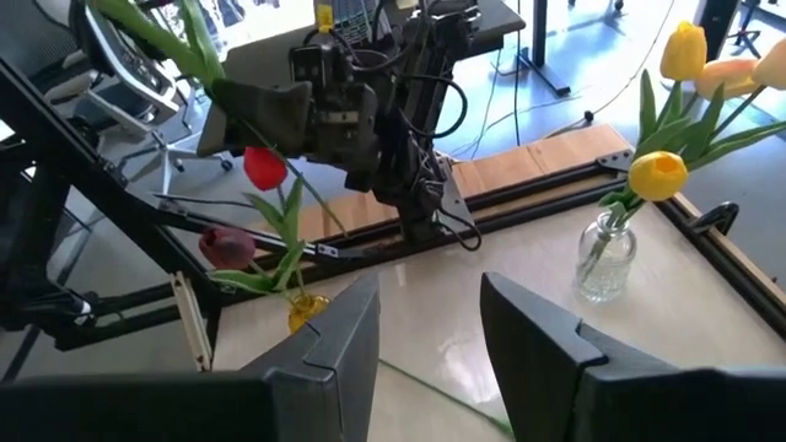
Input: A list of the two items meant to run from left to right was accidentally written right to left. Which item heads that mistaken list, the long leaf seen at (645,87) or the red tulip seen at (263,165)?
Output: The long leaf
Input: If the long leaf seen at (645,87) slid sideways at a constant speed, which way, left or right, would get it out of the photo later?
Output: Left
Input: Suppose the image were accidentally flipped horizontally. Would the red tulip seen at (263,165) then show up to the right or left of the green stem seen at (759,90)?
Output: Right
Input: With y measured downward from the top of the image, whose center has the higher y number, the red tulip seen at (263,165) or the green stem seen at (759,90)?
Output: The red tulip
